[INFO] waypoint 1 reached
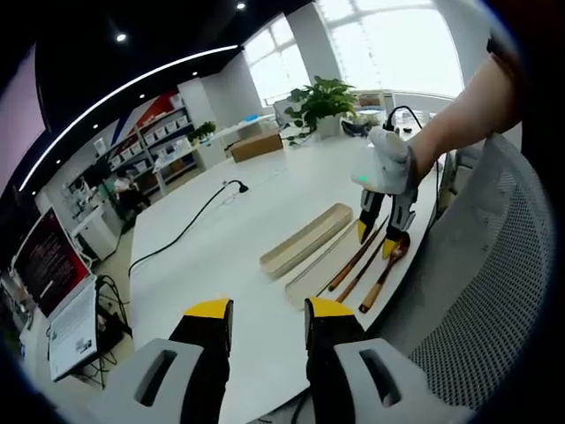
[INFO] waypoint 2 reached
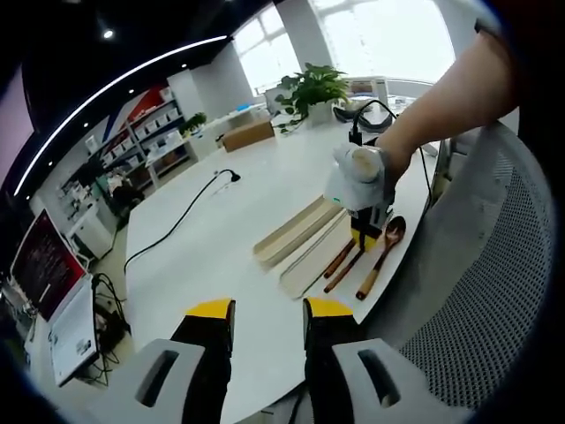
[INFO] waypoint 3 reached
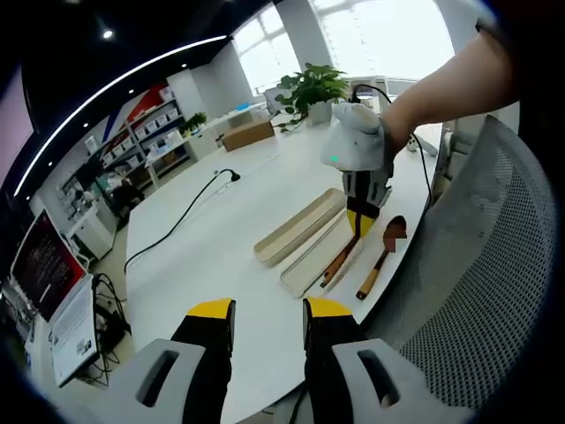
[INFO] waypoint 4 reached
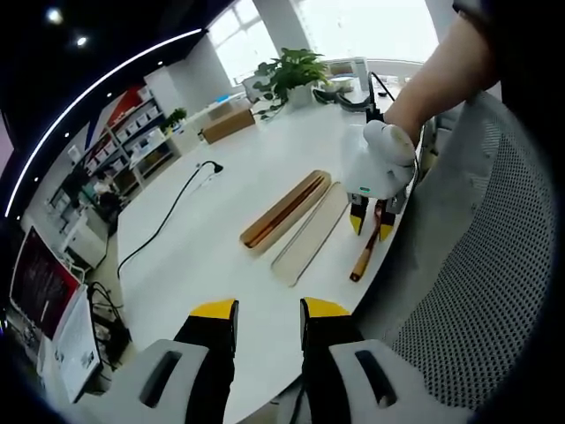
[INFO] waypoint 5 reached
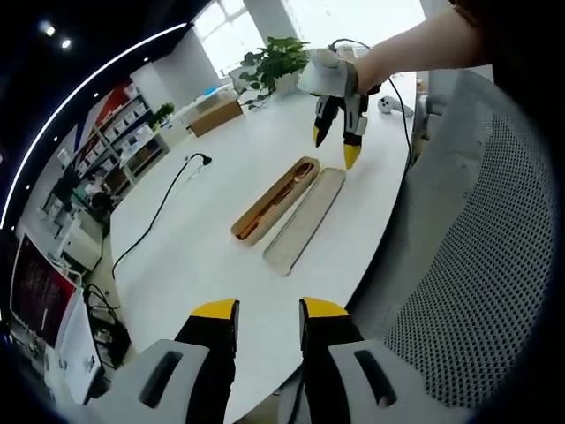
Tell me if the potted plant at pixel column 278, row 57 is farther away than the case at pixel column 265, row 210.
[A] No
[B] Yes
B

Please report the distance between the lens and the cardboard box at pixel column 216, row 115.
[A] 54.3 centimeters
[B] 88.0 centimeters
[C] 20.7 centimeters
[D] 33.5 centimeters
B

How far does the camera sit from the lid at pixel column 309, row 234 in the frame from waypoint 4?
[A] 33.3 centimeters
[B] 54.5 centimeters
A

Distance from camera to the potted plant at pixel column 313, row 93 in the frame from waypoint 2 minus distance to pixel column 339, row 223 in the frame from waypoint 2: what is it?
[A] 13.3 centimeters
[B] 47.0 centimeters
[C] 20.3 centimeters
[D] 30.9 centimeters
B

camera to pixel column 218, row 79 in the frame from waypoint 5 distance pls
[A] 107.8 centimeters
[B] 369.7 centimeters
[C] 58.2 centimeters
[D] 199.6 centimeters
B

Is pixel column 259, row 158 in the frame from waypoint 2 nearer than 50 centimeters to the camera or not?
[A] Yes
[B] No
B

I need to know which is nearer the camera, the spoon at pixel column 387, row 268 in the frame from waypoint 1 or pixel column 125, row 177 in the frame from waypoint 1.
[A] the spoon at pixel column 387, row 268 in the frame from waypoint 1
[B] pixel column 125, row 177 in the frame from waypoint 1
A

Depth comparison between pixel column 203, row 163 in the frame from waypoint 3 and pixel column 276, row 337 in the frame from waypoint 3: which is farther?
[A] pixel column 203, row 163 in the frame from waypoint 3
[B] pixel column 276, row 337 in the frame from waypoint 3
A

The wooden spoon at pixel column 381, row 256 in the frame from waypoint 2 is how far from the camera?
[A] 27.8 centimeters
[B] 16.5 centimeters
A

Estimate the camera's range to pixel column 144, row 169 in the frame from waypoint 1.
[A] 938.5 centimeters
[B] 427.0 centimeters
B

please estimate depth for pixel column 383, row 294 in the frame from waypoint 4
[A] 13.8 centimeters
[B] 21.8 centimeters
B

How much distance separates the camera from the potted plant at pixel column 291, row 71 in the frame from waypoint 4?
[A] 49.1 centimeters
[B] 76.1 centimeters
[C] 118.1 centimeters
B

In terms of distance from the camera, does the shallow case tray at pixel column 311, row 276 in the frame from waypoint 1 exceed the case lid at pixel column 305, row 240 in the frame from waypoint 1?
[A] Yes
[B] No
B

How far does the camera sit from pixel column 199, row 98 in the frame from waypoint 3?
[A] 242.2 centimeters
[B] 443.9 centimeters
B

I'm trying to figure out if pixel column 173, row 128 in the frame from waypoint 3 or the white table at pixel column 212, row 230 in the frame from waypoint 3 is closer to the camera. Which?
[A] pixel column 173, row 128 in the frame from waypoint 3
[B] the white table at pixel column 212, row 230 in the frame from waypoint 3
B

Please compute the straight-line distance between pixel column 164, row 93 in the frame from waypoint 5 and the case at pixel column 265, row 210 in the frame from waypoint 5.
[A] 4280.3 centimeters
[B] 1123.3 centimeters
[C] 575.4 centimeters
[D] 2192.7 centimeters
C

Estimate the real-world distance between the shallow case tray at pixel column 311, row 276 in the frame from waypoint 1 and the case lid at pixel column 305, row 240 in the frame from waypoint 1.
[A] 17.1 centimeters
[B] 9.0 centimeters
B

